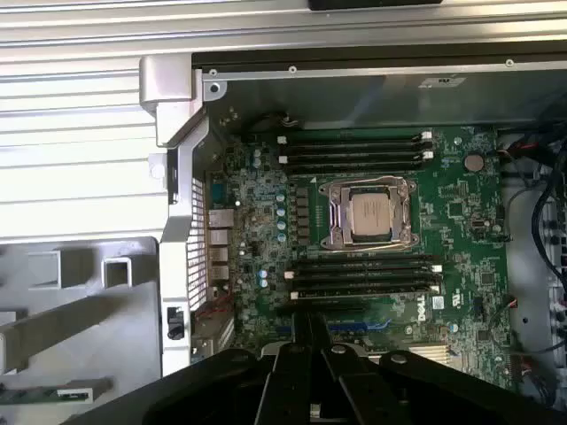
What distance separates point (499, 104) from point (483, 93)? Report lengths in inches. Digits only.
=> 1.5
Please report the distance between the lens and point (499, 104). Report lengths in inches. Digits only.
=> 11.9
what is distance of point (556, 243) to the camera
Report lengths in inches. Digits only.
=> 13.6
camera to point (547, 266) distance pls
Report lengths in inches. Digits only.
=> 13.8
Report the depth value at point (240, 308). Report lengths in inches. Digits only.
=> 14.2
How far is point (241, 61) from me, looking through this camera? Report lengths in inches. Digits only.
=> 8.6
